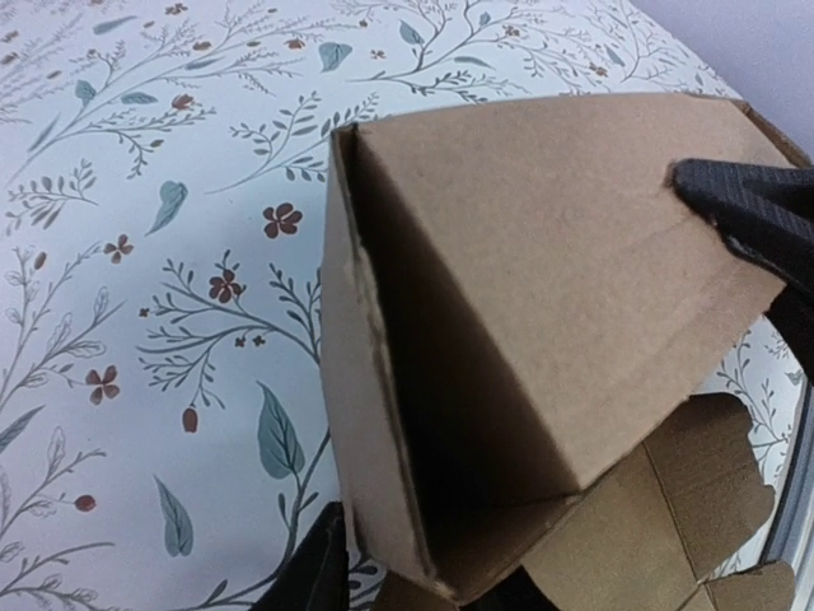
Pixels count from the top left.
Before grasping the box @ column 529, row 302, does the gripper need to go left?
no

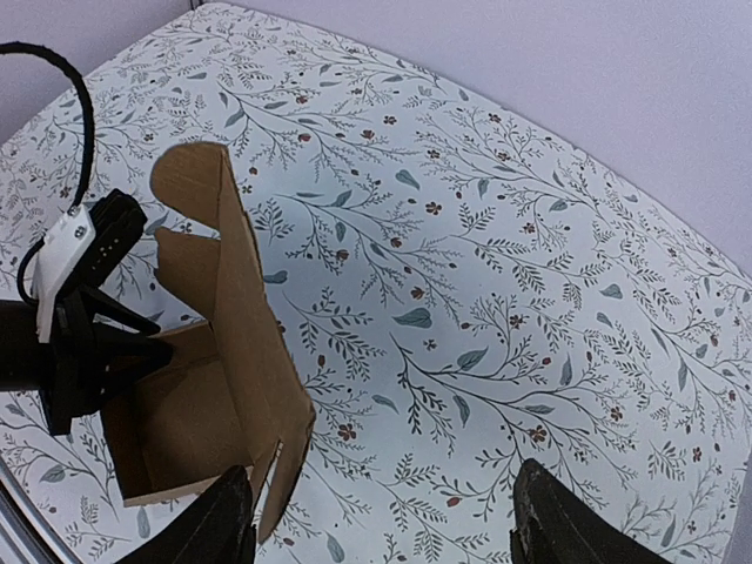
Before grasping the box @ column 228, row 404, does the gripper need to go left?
yes

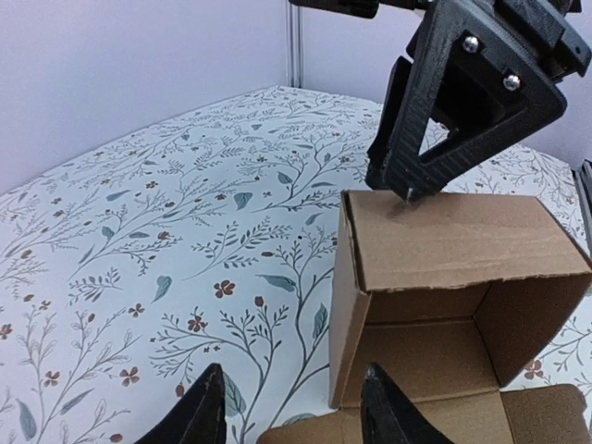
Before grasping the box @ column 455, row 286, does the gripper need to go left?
no

